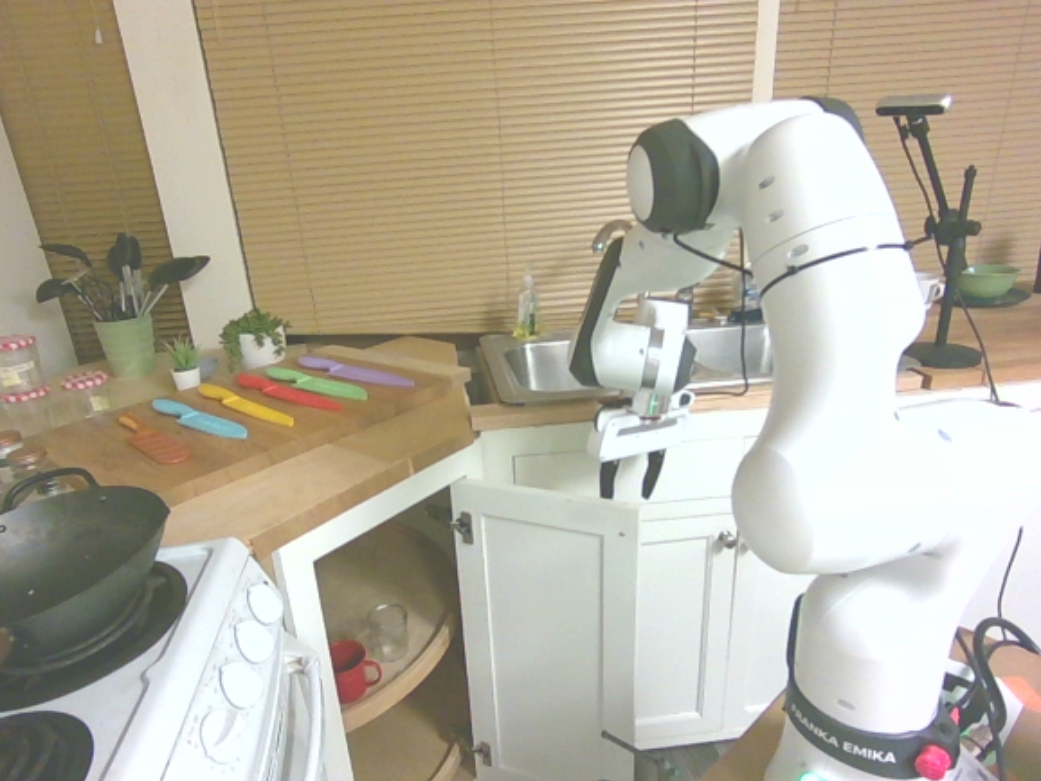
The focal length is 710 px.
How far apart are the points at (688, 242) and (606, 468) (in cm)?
46.8
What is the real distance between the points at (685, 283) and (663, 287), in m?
0.026
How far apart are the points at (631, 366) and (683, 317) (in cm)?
13.1
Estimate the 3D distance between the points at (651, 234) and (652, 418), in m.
0.390
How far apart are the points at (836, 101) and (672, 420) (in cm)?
60.7
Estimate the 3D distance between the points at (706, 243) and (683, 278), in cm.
5.8
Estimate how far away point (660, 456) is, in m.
1.202
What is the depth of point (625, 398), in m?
1.123
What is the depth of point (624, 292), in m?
0.894
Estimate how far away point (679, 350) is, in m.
0.987
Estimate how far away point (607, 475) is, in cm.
116.3
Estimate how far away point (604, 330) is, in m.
0.970
